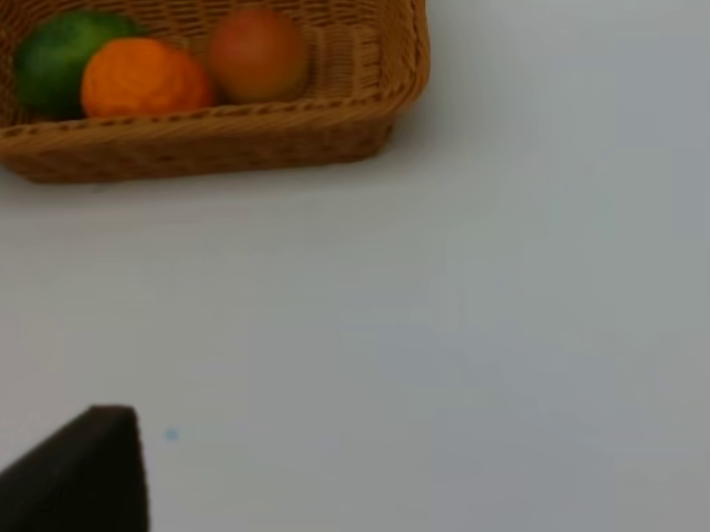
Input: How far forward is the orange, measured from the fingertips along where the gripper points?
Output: Estimated 38.9cm.
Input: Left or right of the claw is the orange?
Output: It's left for the orange.
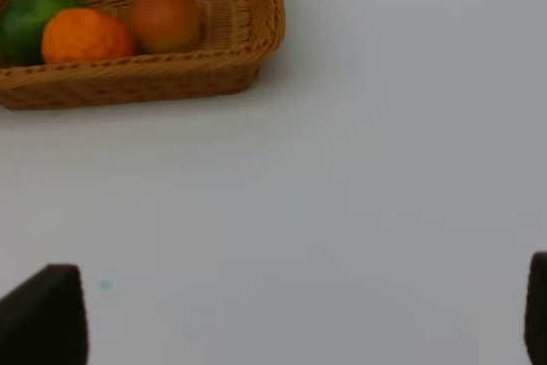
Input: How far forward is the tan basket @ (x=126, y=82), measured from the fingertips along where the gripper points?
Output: Estimated 38.7cm.
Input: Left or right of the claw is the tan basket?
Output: It's left for the tan basket.
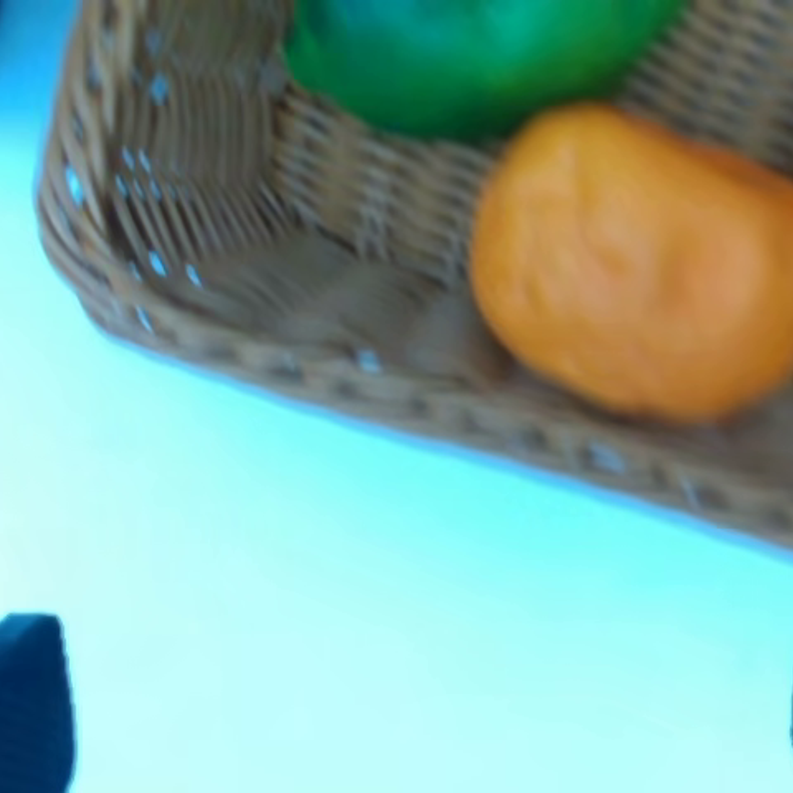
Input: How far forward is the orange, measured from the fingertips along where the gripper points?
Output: Estimated 9.0cm.
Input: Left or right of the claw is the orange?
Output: It's right for the orange.
